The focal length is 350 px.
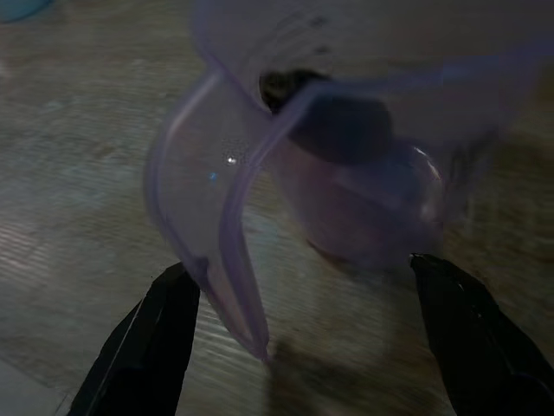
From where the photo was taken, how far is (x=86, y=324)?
0.525ft

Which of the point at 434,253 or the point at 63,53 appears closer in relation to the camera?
the point at 434,253

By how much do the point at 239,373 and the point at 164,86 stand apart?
0.222 metres

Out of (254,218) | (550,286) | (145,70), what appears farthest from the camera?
(145,70)

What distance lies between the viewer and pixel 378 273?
144mm

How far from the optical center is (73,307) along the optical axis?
6.59 inches

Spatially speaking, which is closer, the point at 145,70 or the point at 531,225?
the point at 531,225

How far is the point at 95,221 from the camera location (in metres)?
0.200

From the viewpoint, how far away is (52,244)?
0.196m

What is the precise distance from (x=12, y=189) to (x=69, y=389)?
0.513 feet

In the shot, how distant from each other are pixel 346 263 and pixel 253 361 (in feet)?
0.179

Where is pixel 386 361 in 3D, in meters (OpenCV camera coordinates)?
(0.039, 0.057, 0.124)

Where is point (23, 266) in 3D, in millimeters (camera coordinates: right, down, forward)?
(-138, 36, 191)

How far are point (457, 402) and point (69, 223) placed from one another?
20.7 centimetres

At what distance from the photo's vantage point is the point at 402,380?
119mm

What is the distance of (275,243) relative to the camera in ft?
0.528

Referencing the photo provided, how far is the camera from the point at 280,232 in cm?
16.4
